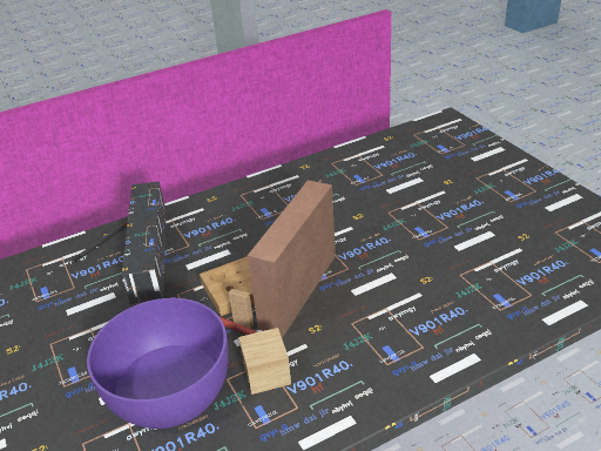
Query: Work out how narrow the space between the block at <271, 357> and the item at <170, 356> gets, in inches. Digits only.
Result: 0.6
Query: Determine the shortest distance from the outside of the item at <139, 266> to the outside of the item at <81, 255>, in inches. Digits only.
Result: 0.6
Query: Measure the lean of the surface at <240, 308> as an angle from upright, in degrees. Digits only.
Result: 0
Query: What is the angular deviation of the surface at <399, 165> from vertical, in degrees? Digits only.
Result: 90
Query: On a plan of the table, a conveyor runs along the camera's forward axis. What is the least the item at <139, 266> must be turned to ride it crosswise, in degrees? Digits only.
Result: 82
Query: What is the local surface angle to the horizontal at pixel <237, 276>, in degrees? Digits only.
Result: 1
